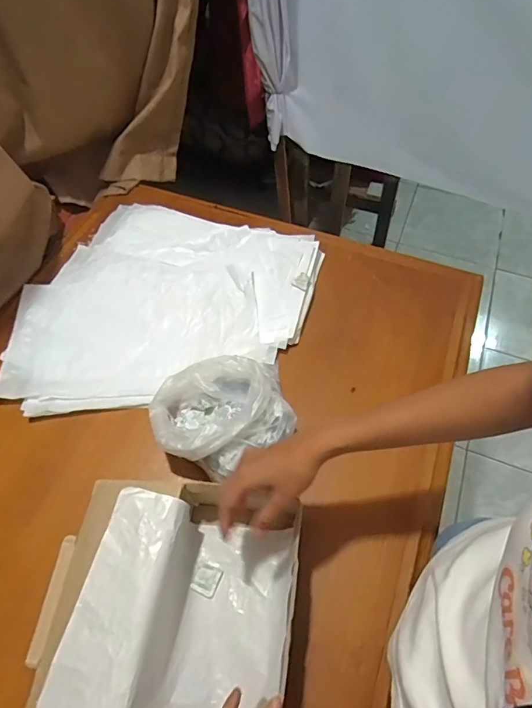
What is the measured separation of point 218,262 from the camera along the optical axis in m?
0.80

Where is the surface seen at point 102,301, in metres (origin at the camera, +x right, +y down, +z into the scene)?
(-0.280, -0.093, 0.798)

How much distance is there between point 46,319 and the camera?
30.87 inches

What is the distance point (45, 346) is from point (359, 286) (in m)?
0.54

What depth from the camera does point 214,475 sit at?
626 millimetres

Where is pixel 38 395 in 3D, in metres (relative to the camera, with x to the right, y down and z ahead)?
(-0.344, 0.061, 0.716)

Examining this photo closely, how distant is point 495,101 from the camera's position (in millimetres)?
1036

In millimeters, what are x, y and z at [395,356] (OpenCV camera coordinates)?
(210, 2, 739)

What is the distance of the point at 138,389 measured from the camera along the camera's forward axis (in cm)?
72.6

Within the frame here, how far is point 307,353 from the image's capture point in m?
0.75

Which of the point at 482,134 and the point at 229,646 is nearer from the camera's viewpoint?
the point at 229,646

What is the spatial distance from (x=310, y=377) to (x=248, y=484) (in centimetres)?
27.8

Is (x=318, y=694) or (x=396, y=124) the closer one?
(x=318, y=694)

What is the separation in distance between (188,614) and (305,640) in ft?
0.46

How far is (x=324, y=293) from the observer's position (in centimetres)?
80.4

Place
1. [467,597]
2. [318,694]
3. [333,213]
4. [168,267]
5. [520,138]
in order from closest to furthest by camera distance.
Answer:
[467,597]
[318,694]
[168,267]
[520,138]
[333,213]

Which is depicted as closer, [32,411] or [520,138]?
[32,411]

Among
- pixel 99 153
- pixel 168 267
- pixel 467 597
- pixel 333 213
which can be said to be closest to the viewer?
pixel 467 597

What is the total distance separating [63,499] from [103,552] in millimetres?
171

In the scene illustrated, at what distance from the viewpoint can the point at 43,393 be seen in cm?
71.9

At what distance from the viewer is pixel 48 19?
26.46 inches

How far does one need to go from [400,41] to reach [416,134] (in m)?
0.28

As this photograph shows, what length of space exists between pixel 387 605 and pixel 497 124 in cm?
114.5
